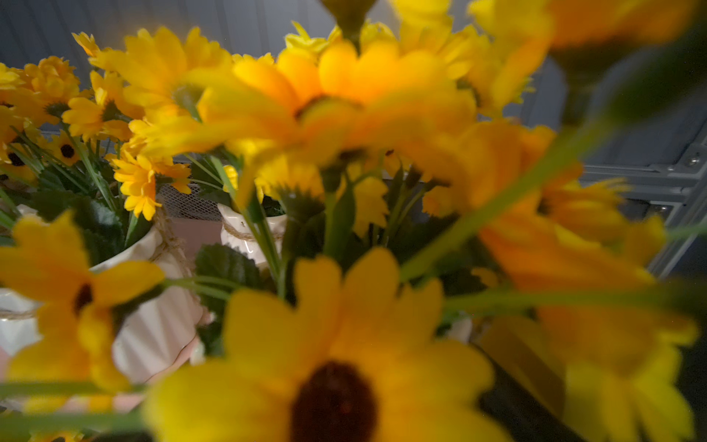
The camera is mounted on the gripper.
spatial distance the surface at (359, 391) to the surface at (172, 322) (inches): 6.1
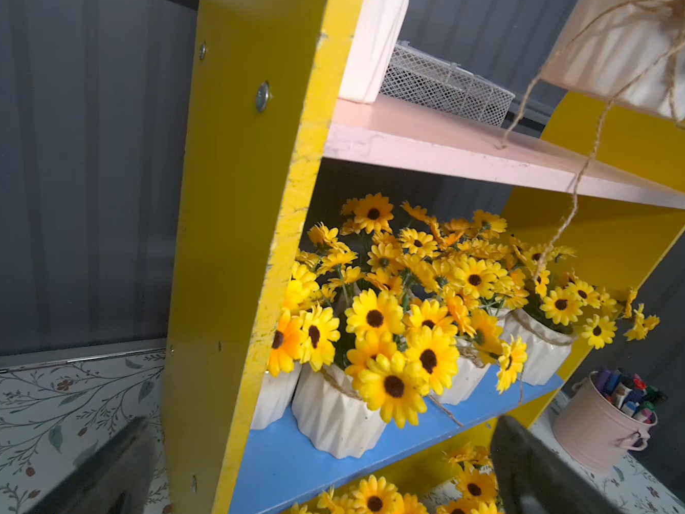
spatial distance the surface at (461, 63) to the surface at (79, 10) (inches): 20.1
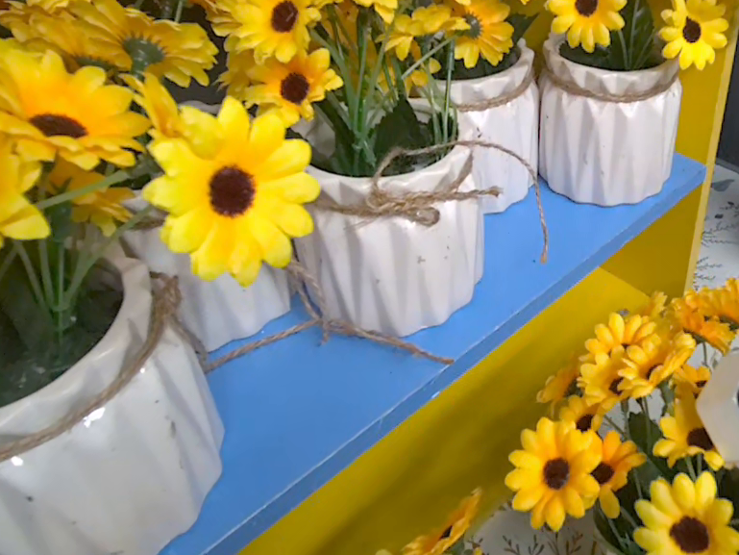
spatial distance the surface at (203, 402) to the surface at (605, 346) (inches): 6.4
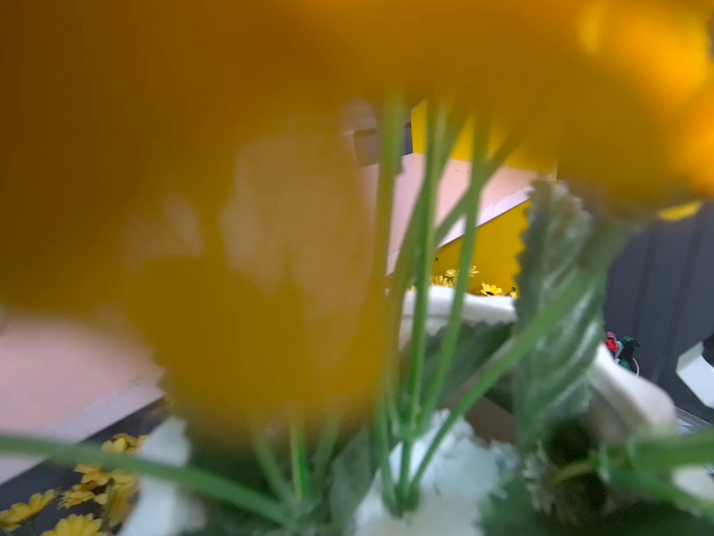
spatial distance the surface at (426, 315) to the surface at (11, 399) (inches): 7.6
